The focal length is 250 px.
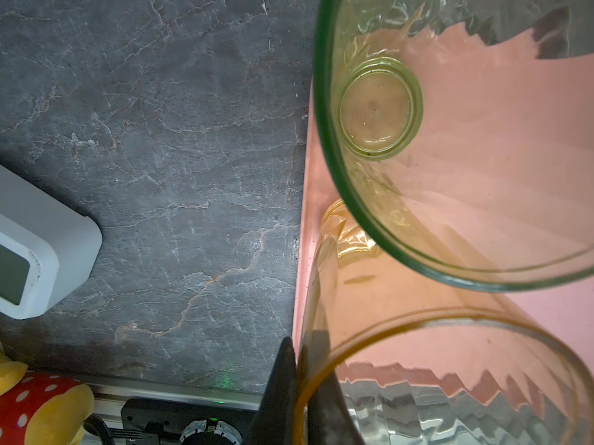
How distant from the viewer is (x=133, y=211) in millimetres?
214

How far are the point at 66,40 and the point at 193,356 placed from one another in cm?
26.7

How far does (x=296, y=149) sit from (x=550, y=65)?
0.177 metres

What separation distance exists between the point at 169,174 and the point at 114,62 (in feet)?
0.262

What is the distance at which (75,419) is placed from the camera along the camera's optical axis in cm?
24.1

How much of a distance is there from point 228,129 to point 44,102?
5.57 inches

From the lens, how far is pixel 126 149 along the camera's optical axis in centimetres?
19.7

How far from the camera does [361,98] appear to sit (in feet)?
0.554

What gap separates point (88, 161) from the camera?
0.203m

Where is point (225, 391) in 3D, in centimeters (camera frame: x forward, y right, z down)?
(27.4, -7.5, 16.7)

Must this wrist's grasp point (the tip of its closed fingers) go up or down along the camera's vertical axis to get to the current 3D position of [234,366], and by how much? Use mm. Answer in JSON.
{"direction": "down", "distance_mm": 90}

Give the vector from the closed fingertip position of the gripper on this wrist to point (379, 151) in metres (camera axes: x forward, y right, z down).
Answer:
(0.081, 0.059, -0.095)

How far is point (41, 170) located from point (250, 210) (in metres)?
0.174

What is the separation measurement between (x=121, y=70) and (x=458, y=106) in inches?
9.45

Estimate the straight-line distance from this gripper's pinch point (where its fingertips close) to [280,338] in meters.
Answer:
0.161

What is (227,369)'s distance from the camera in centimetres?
26.4

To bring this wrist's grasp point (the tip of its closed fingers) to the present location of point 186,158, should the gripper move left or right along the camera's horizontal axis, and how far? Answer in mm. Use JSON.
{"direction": "left", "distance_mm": 88}

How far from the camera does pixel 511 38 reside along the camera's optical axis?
0.503 ft

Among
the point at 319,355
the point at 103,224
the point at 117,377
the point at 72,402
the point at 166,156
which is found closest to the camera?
the point at 319,355

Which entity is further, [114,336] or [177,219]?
[114,336]

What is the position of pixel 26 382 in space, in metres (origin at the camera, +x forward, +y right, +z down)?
(0.249, -0.253, 0.140)

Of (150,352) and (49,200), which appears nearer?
(49,200)

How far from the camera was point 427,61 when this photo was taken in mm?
159

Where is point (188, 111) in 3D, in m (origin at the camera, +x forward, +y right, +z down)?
(0.184, -0.081, -0.077)

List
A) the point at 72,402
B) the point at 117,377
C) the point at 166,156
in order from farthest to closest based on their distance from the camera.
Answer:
the point at 117,377 > the point at 72,402 > the point at 166,156

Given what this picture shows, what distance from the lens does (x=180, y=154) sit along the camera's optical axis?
195 mm

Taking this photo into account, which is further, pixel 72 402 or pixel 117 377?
pixel 117 377
